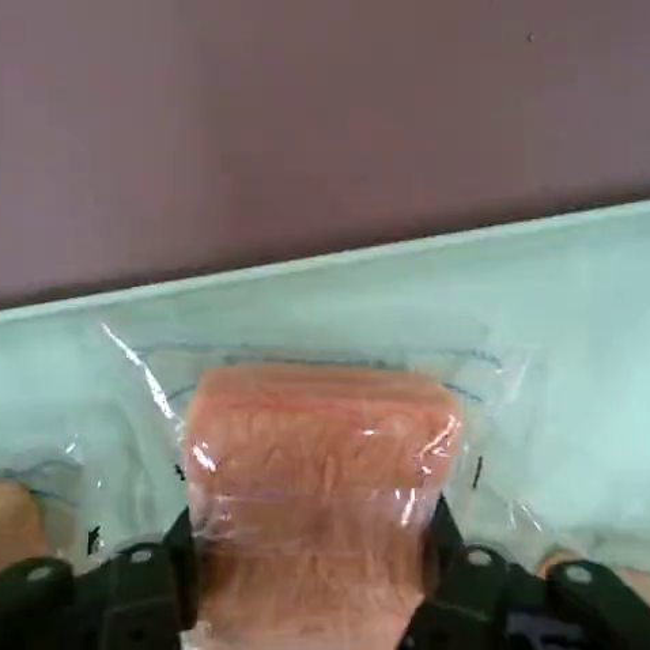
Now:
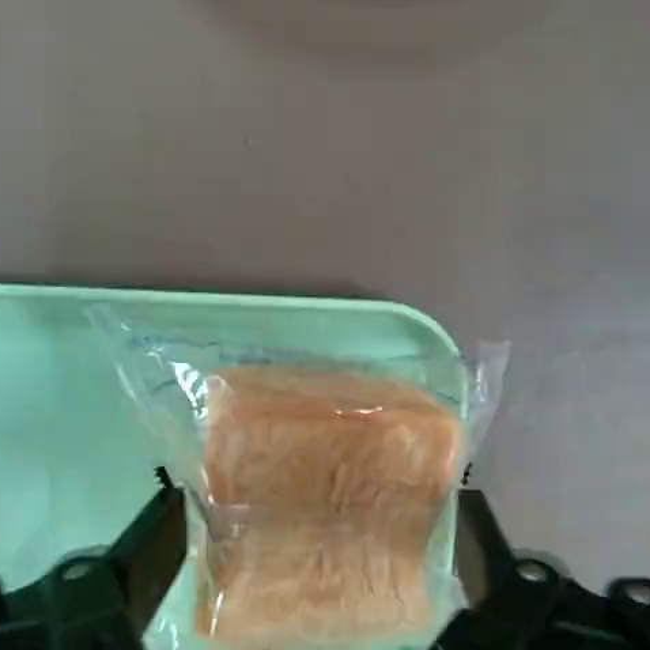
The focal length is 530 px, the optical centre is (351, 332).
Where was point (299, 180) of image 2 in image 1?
[587, 74]
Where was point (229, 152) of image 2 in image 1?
[506, 63]
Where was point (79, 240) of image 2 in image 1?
[370, 197]
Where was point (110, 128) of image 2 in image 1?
[382, 71]
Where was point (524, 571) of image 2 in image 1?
on the gripper
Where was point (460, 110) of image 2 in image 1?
out of view
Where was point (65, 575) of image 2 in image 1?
on the gripper
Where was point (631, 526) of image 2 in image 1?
out of view
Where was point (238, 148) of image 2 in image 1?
[516, 56]
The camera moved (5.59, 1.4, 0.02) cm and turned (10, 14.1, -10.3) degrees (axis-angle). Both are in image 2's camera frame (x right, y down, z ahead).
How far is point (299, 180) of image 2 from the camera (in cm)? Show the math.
Match in image 1: (587, 74)
Lens distortion: small
Corrected for the turn = (587, 74) rotated by (-10, -14.1, 10.3) degrees = (463, 224)
Shift in x = 463 − 299 = 164 px
Pixels from centre = 463 − 351 = 112 px
Depth = (focal length × move right − pixels from centre × move ahead) / shift = (530 × 5.59 − 112 × 0.02) / 164 = (2962.7 − 2.24) / 164 = 2960.46 / 164 = 18.1 cm
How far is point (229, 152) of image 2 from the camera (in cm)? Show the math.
Match in image 1: (506, 63)
Lens distortion: small
Corrected for the turn = (506, 63) rotated by (-10, -14.1, 10.3) degrees = (399, 197)
Shift in x = 399 − 229 = 170 px
Pixels from centre = 399 − 351 = 48 px
Depth = (focal length × move right − pixels from centre × move ahead) / shift = (530 × 5.59 − 48 × 0.02) / 170 = (2962.7 − 0.96) / 170 = 2961.74 / 170 = 17.4 cm
